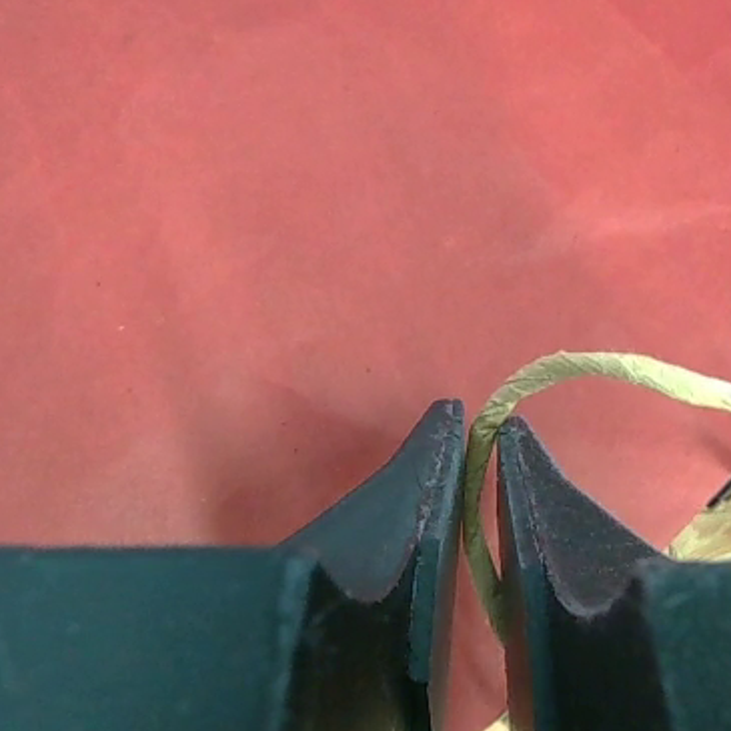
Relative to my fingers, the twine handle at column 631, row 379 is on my right.
